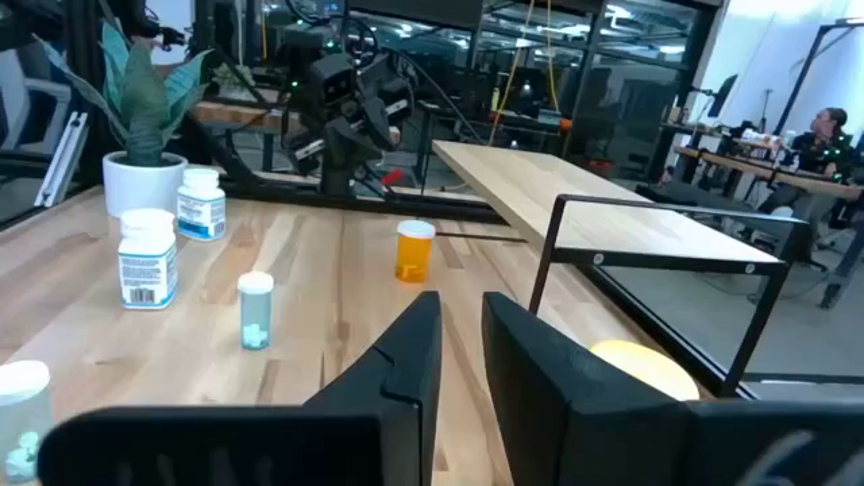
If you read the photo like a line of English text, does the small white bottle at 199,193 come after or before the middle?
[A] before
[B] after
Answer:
A
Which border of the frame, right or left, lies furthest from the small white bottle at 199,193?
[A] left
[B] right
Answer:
B
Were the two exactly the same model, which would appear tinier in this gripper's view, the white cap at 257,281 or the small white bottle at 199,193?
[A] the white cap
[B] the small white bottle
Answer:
B
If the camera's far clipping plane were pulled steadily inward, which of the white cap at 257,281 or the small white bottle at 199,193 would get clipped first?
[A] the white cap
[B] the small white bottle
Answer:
B
